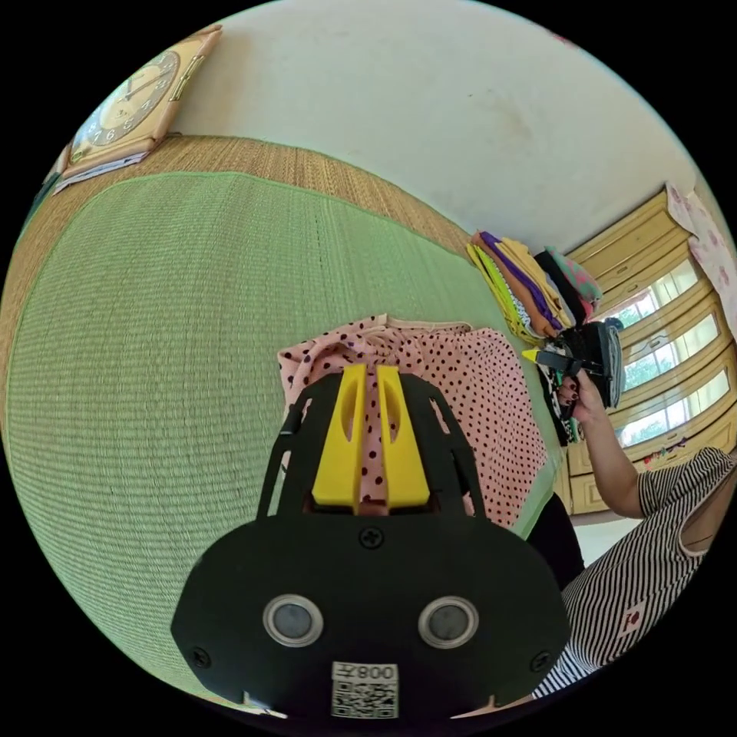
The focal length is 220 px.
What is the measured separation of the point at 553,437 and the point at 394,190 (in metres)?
0.929

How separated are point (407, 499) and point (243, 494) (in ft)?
0.493

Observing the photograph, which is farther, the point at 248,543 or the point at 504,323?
the point at 504,323

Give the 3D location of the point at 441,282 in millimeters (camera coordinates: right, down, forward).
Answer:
(152, -204, 431)

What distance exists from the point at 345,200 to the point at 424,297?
0.265 metres

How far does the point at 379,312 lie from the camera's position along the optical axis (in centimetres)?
29.2

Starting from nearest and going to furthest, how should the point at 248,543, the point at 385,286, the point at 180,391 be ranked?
the point at 248,543, the point at 180,391, the point at 385,286

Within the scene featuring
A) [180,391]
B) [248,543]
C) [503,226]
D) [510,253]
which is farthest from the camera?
[503,226]

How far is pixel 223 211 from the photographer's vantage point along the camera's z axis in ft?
0.647

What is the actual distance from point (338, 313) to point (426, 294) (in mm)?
203

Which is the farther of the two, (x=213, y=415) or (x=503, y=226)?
(x=503, y=226)

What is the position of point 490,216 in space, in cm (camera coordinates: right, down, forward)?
(51.8, -69.6, 70.2)

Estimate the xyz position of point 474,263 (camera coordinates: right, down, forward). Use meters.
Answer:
(0.347, -0.381, 0.630)

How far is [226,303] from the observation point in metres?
0.181

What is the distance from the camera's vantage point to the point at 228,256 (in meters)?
0.192

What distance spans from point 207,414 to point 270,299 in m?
0.134

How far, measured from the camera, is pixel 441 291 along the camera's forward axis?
415mm

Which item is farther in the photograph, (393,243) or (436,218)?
(436,218)

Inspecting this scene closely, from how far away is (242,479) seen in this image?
0.144 m

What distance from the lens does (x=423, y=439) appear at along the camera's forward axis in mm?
81

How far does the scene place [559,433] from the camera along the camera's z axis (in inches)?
22.46

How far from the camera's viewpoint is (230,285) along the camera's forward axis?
0.187 meters

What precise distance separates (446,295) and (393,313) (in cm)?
18.7
